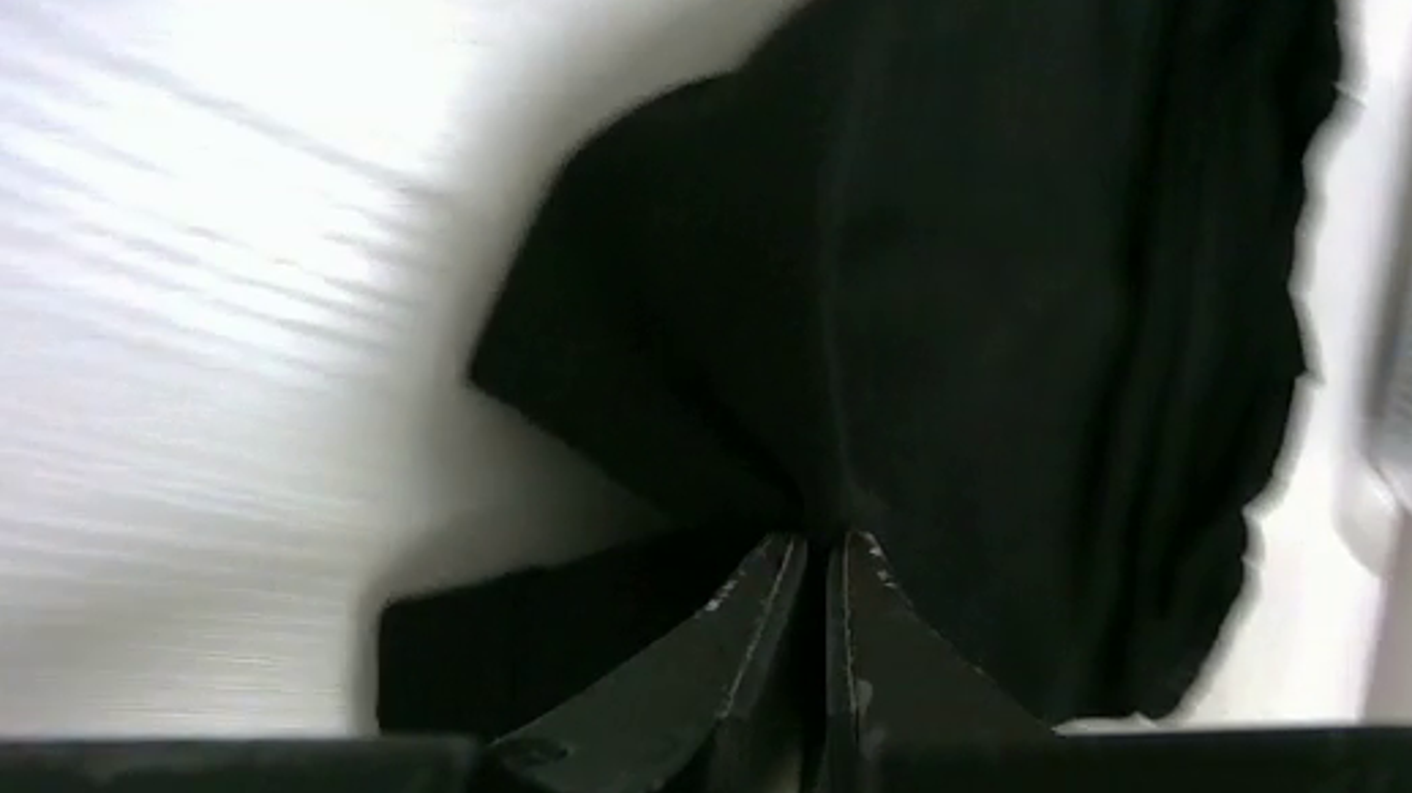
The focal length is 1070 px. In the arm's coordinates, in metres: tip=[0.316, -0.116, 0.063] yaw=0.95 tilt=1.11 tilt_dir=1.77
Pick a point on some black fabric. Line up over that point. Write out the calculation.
Black fabric: pixel (928, 279)
Spot straight below the gripper: (571, 506)
Error right in the picture ~ 0.096 m
Error up in the picture ~ 0.036 m
Picture right, in the arm's axes = (cos(yaw), sin(yaw)) = (cos(0.95), sin(0.95)) = (0.582, 0.813)
Picture up, in the arm's axes = (-sin(yaw), cos(yaw)) = (-0.813, 0.582)
Move = error right * picture right + error up * picture up = 0.096 * (0.582, 0.813) + 0.036 * (-0.813, 0.582) = (0.027, 0.099) m
New position = tip + move = (0.316, -0.116) + (0.027, 0.099) = (0.343, -0.017) m
Distance to move = sqrt(0.027**2 + 0.099**2) = 0.103 m
Lined up before the move (within 0.02 m)? 0.103 >= 0.02, so no
